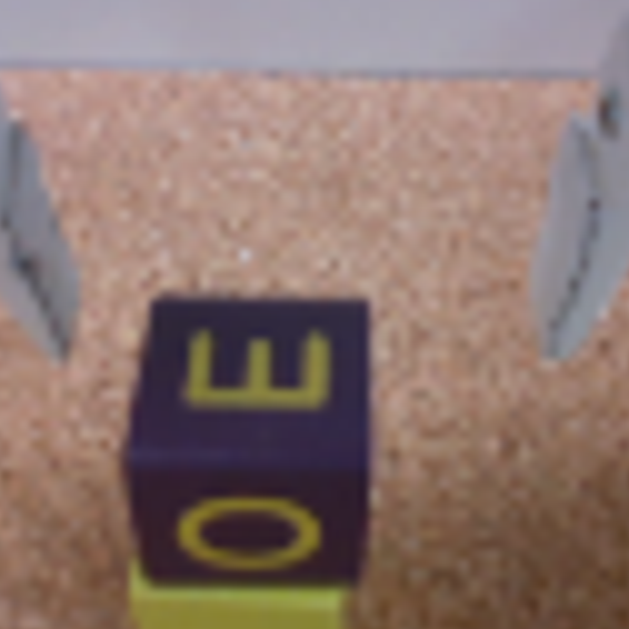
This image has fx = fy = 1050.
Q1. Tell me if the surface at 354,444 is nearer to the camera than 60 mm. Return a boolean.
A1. false

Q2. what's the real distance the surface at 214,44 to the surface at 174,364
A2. around 197 mm

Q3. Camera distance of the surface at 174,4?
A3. around 328 mm

